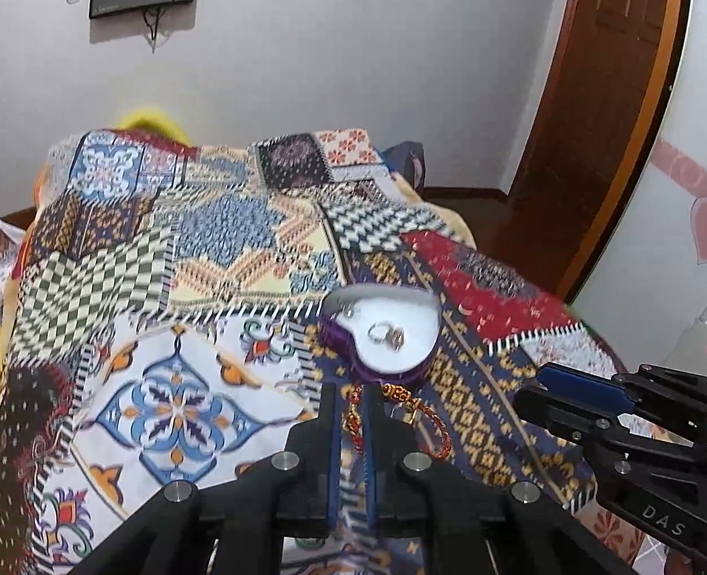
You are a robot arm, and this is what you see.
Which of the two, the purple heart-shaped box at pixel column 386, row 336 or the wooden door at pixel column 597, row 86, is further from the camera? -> Looks like the wooden door.
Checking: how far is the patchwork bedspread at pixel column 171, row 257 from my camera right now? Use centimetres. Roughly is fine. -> Around 32 cm.
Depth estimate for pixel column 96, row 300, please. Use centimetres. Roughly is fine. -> About 29 cm from the camera.
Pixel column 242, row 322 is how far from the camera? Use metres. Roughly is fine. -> Its depth is about 0.28 m.
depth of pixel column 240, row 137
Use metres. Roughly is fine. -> 1.31 m.
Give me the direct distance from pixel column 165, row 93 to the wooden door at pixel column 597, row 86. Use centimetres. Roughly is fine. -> About 205 cm apart.
